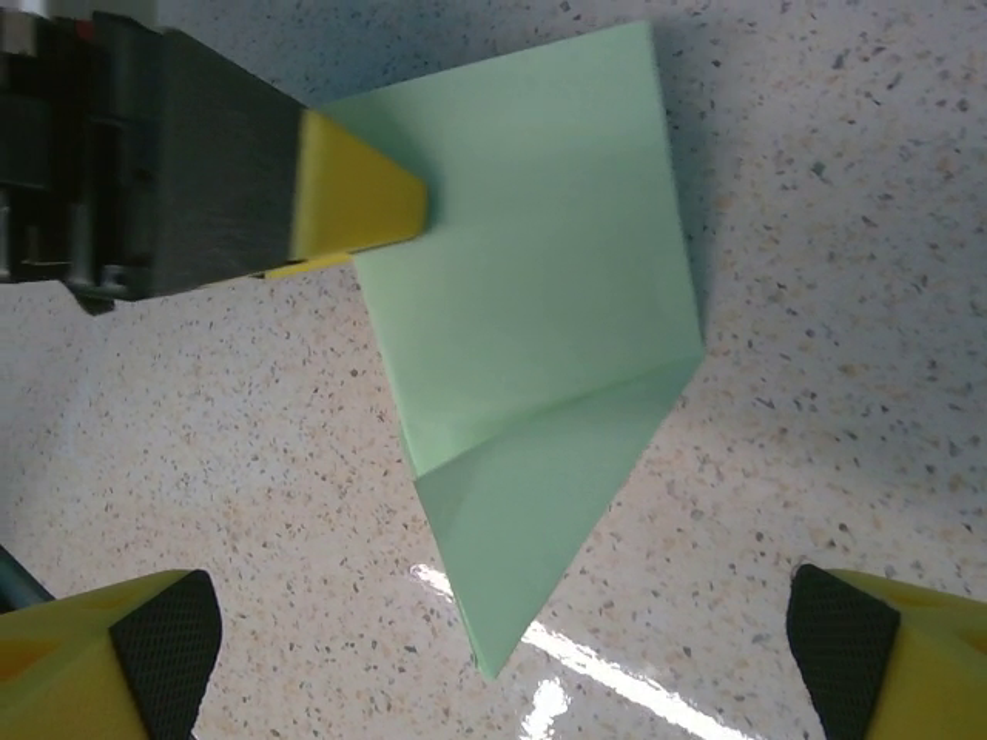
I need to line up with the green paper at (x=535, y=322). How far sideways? right: 1.0 centimetres
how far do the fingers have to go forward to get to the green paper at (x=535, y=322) 9.7 centimetres
